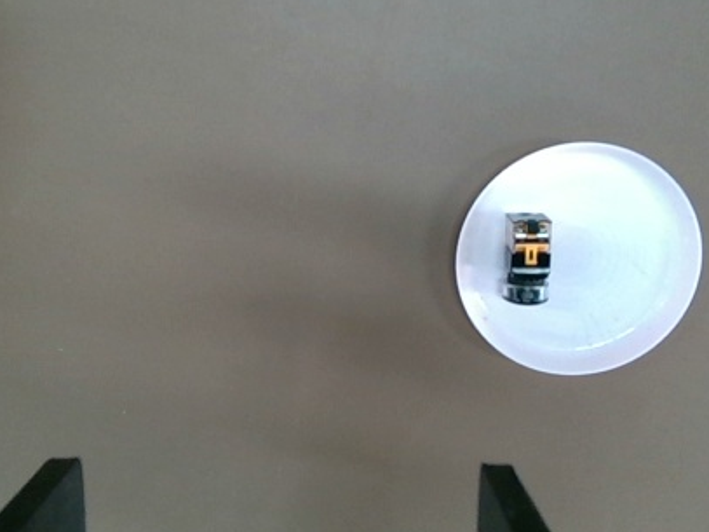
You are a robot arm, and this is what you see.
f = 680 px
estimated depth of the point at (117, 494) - 62 cm.
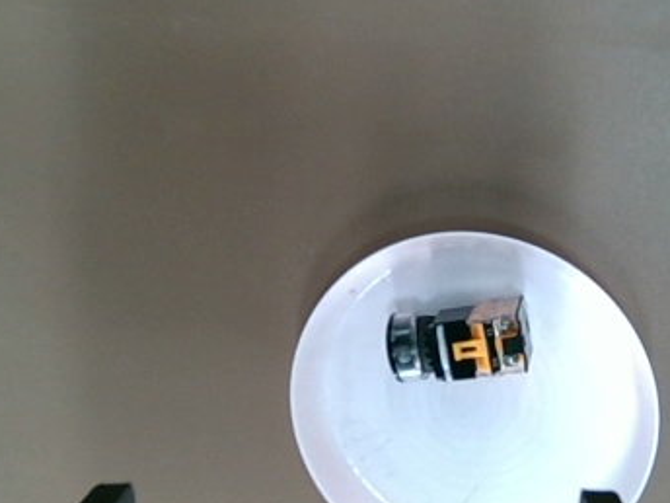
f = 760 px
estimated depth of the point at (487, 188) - 37 cm.
